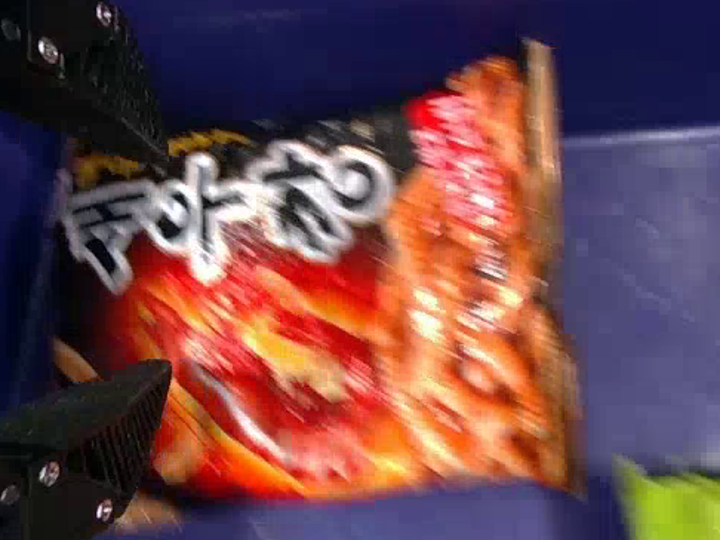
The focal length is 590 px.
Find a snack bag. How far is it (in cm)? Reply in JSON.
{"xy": [334, 278], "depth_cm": 21.3}
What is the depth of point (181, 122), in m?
0.254
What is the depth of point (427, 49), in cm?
21.8
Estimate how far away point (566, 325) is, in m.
0.239
